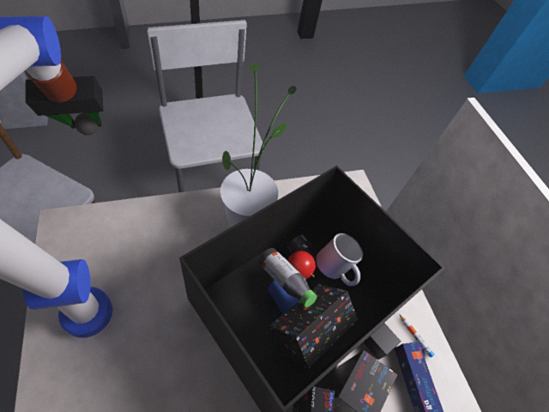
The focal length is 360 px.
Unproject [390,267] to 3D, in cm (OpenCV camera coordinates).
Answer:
(26.0, 13.8, 82.2)

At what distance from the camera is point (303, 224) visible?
0.95m

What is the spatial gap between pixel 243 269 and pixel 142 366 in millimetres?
302

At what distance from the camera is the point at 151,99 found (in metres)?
2.42

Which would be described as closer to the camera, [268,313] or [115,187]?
[268,313]

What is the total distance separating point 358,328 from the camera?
0.83 meters

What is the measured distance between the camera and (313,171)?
2245 mm

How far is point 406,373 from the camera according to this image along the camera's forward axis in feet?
2.55

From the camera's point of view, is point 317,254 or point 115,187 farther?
point 115,187

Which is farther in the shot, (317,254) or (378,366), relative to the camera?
(317,254)

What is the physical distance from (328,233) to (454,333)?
554 mm

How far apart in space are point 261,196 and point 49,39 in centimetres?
51.0

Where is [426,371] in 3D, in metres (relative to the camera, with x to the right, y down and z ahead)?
(0.313, 0.341, 0.759)

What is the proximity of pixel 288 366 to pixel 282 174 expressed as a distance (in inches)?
60.18

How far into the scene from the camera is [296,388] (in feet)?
2.44

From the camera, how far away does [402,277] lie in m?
0.81

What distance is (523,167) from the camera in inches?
33.45
